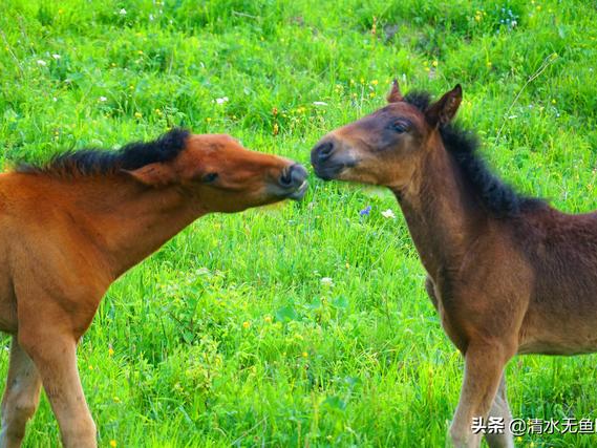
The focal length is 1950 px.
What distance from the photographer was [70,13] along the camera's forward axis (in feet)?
65.1

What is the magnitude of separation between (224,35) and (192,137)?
10.4 meters

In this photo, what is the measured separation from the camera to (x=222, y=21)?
2047 cm

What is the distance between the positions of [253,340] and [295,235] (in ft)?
8.19

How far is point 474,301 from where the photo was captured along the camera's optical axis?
382 inches

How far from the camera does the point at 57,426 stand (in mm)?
10466

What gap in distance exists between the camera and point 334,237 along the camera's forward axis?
47.7 ft

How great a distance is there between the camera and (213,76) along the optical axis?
721 inches

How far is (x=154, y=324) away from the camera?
40.3ft

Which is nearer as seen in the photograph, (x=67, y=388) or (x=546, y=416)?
(x=67, y=388)

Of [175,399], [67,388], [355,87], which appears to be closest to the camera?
[67,388]

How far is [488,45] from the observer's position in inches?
794

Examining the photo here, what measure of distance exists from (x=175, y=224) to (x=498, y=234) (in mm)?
1720

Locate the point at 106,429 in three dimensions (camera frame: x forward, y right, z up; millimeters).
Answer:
(10224, -1007, -1079)

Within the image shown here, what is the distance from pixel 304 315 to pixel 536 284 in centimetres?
302

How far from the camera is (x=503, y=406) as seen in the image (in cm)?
1047

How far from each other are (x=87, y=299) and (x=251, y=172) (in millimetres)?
992

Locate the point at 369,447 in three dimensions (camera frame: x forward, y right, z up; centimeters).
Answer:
(1017, 37, -117)

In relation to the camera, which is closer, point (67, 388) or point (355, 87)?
point (67, 388)

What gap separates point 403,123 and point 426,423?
1.82 meters

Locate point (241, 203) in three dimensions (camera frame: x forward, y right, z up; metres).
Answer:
(9.50, -0.28, 0.10)

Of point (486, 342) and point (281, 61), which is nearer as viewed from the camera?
point (486, 342)

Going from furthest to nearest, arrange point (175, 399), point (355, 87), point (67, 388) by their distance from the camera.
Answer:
point (355, 87)
point (175, 399)
point (67, 388)
